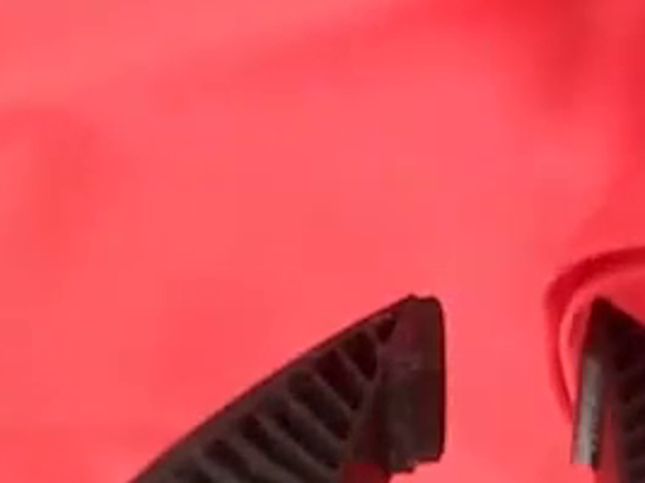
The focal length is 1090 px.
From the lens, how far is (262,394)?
11.6 cm

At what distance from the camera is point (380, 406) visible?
121 mm

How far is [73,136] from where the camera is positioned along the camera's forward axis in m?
0.173

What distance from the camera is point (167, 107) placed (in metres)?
0.169

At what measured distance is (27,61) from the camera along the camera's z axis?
0.553 feet

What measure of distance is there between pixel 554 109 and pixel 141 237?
0.227ft

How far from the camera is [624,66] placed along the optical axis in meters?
0.148

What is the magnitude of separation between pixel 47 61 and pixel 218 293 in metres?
0.044

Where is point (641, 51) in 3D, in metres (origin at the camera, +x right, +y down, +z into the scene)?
(0.044, -0.026, 0.146)

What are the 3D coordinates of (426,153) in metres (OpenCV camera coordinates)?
(0.015, -0.013, 0.161)

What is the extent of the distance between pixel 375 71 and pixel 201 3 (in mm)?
27

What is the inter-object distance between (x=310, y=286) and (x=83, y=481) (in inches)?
2.09

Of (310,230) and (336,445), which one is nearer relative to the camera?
(336,445)

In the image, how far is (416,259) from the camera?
0.555 ft

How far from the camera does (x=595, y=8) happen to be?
5.80 inches

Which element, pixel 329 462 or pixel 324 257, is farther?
pixel 324 257

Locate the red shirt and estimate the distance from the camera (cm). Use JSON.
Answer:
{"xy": [208, 59], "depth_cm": 16.3}
